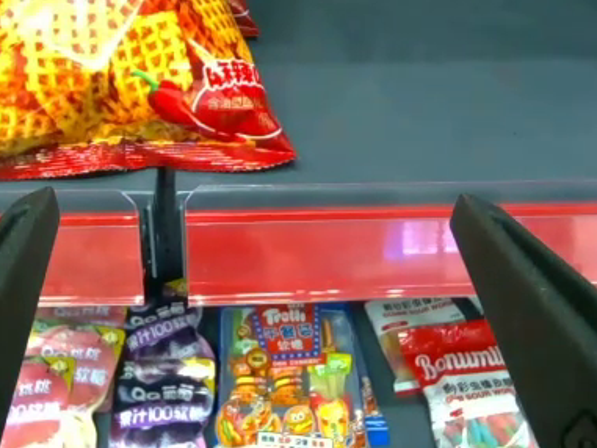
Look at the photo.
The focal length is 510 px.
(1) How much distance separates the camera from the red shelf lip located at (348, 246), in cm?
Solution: approximately 21.1 cm
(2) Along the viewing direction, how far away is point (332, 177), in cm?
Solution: approximately 22.0 cm
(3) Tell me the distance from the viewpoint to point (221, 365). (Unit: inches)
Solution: approximately 21.2 in
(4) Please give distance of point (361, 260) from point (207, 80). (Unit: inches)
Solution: approximately 3.7 in
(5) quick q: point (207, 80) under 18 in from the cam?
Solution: yes
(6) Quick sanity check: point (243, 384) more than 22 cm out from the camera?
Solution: yes
